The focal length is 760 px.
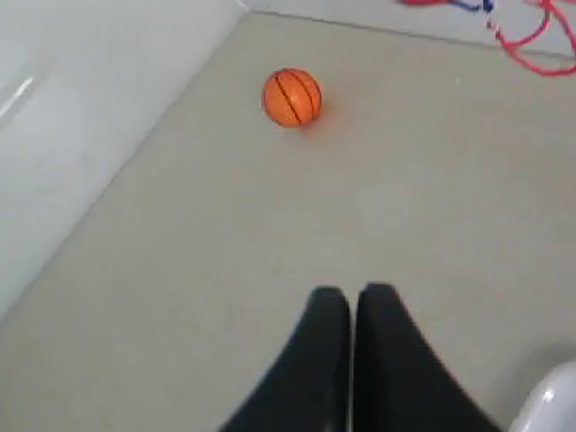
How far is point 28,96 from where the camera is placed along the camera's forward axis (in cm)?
94.6

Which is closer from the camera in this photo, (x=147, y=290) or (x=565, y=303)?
(x=565, y=303)

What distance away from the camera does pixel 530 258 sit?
48.2cm

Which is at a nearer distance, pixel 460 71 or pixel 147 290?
pixel 460 71

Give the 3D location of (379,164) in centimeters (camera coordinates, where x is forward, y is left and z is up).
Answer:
(65.8, -7.9, 4.5)

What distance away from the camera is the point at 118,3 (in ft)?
3.130

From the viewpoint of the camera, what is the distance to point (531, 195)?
51.1 centimetres

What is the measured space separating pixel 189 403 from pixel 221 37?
551mm

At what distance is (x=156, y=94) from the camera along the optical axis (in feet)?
3.360

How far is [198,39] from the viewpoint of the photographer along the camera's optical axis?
1024 mm

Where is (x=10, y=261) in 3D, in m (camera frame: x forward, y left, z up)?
(1.010, 0.347, -0.054)

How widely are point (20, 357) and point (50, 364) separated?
0.083 metres

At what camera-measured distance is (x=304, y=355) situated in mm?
95

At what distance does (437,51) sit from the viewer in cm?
69.7

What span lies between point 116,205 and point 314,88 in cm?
37.5

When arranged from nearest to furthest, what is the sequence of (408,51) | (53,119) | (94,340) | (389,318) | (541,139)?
(389,318) → (541,139) → (408,51) → (94,340) → (53,119)

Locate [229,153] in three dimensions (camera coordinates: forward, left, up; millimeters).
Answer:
(881, 67, 72)

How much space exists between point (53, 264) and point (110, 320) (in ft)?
0.798

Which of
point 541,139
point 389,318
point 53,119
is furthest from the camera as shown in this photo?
point 53,119

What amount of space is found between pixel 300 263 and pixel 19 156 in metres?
0.473

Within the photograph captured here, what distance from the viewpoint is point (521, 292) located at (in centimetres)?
47.2

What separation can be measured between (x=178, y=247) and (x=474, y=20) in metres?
0.403

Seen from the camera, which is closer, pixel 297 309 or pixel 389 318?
pixel 389 318
